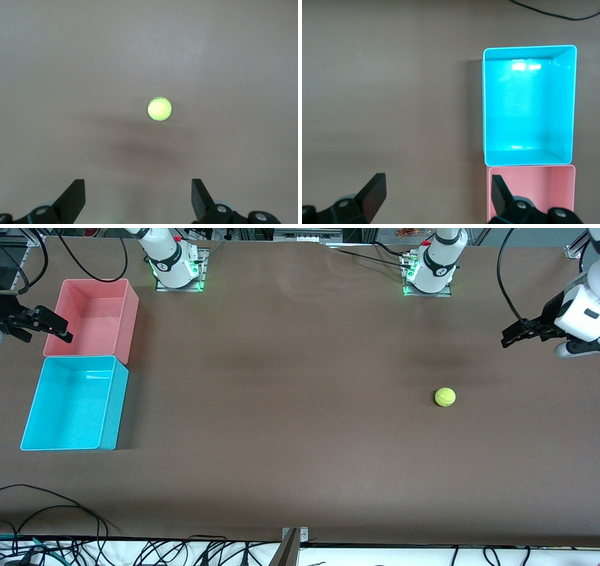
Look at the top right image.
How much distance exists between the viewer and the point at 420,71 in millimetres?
575

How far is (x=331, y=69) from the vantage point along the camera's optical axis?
585 millimetres

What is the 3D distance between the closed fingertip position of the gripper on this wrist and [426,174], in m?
0.477

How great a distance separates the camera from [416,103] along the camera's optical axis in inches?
23.09

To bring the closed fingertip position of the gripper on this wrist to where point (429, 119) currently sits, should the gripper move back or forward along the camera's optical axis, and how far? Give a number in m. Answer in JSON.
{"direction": "forward", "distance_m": 0.426}

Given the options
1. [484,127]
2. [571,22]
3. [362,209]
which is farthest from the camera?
[571,22]

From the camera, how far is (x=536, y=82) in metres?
0.564

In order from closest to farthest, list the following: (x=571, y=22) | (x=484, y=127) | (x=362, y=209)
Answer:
(x=362, y=209), (x=484, y=127), (x=571, y=22)

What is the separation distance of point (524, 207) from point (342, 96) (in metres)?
0.645

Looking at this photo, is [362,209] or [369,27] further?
[369,27]

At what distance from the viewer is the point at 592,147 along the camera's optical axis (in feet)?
1.902

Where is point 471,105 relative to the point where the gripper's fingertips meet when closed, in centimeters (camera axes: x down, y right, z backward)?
(-8.2, 7.2, -41.6)

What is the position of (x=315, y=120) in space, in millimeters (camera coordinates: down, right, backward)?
(25, -464, -605)

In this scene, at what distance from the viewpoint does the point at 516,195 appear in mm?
568

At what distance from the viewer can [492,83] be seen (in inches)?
22.43

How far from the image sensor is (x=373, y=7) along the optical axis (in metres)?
0.559

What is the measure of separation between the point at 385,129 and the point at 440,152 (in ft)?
0.641

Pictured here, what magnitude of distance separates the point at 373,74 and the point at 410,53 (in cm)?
14.0

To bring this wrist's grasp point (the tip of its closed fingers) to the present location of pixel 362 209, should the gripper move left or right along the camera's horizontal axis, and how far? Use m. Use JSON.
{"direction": "left", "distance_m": 0.046}

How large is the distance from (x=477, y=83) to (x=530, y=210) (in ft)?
1.627

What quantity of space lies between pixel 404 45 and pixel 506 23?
325 mm

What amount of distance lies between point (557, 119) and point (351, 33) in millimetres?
694

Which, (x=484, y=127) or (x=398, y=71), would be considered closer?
(x=484, y=127)

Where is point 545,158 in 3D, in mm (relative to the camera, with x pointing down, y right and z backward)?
(133, 271, -521)

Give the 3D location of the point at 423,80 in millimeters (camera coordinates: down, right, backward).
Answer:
(-102, -94, -578)

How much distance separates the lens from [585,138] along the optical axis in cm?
57.7
